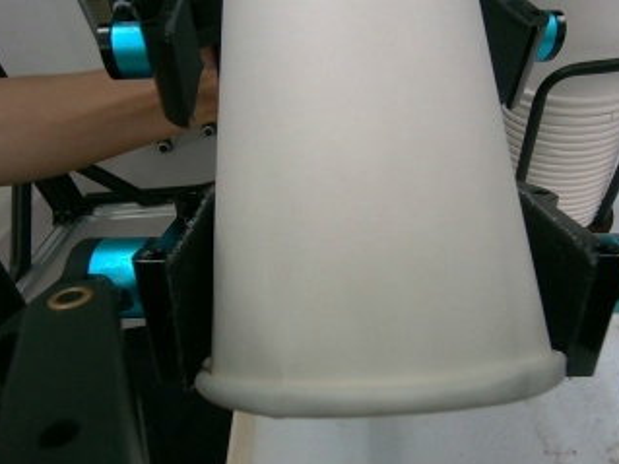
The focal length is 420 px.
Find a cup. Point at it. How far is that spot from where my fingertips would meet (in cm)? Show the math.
Where the fingertips would meet: at (360, 257), depth: about 11.2 cm
Cup: at (373, 195), depth: about 7.2 cm
Ahead = object depth - fingertip depth = 7.2 - 11.2 = -4.0 cm
Right of the fingertips: about -0.1 cm
Down from the fingertips: about -1.3 cm
Distance = sqrt(ahead^2 + right^2 + down^2) = sqrt((-4.0)^2 + (-0.1)^2 + (-1.3)^2) = 4.2 cm
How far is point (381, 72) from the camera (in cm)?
7.6
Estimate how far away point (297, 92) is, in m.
0.076
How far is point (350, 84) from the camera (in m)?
0.075
